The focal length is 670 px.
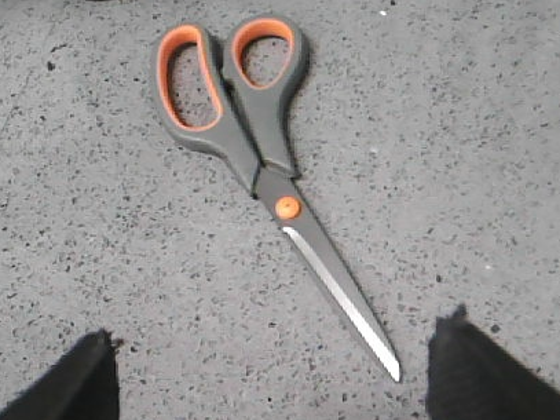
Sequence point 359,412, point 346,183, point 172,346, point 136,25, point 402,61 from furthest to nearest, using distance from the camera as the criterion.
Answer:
point 136,25, point 402,61, point 346,183, point 172,346, point 359,412

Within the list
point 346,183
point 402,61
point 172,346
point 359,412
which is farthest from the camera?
point 402,61

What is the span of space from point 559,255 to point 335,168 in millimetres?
97

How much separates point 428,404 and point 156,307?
6.87 inches

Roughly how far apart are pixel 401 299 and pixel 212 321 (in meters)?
0.074

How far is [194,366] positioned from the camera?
259 mm

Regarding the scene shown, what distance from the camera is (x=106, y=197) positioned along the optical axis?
305 mm

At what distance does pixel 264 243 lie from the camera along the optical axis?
282 millimetres

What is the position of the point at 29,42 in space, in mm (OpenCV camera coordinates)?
(-136, -91, 365)

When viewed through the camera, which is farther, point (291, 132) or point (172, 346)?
point (291, 132)

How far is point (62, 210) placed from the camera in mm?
305

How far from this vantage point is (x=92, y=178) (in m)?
0.312

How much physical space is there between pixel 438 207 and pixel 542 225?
0.041 meters

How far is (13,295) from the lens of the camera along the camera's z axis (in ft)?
0.938

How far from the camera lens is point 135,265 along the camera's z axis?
285mm

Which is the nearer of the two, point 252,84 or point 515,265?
point 515,265

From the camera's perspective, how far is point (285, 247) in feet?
0.918

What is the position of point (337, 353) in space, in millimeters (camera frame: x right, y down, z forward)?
(22, 54, 254)

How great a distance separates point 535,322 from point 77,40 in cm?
26.6

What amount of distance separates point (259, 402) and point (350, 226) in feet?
0.262

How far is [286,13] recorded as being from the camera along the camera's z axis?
350mm

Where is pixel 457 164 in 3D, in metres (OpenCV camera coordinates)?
(0.076, -0.019, 0.288)

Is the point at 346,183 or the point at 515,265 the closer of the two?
the point at 515,265
